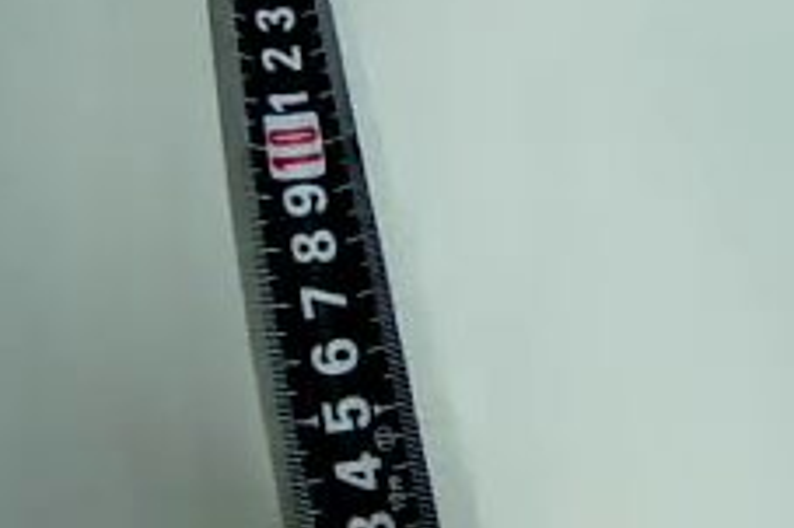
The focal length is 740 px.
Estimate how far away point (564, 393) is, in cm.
13.6
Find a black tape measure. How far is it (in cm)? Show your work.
Location: (330, 351)
Opposite edges: (245, 267), (378, 240)
Size in pixels = √((378 - 245)² + (267 - 240)²) = 136 px
Real size ≈ 2.5 cm
Distance from the camera = focal length · real size / size in pixels = 740 · 2.5 / 136 = 13.6 cm
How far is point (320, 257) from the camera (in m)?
0.131
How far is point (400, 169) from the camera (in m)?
0.148
